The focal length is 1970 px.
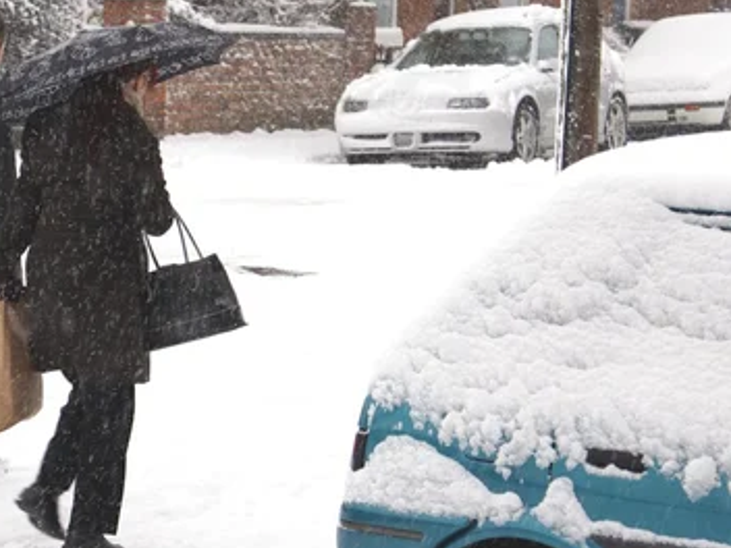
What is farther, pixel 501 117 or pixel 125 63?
pixel 501 117

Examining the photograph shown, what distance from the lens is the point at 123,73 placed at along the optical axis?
6505 millimetres

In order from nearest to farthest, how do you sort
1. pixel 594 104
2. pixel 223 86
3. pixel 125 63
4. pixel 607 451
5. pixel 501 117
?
pixel 607 451 → pixel 125 63 → pixel 594 104 → pixel 501 117 → pixel 223 86

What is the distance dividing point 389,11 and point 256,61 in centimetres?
691

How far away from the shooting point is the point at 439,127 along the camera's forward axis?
20081 millimetres

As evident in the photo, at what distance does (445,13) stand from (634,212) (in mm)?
28088

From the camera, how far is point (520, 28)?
2163 centimetres

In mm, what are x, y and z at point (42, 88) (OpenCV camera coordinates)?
(-1059, -609, 6418)

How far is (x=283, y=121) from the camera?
84.0 feet

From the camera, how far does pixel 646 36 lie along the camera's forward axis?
26919 mm

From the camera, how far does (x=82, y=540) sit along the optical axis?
6.57m

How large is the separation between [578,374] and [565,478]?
0.26 meters

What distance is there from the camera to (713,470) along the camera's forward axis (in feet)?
15.0

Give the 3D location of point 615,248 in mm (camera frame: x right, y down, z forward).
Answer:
(623, -65, 4931)

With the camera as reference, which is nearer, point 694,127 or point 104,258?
point 104,258

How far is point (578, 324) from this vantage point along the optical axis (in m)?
4.88

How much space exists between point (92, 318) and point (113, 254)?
8.7 inches

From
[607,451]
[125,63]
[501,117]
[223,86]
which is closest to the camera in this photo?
[607,451]

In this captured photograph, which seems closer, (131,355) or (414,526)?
(414,526)

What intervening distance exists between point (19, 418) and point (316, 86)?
19.7 meters

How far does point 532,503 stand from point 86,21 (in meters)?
19.2

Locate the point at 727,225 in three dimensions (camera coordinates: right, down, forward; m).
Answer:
(0.89, -0.12, 4.89)

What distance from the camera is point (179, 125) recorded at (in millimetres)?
23706
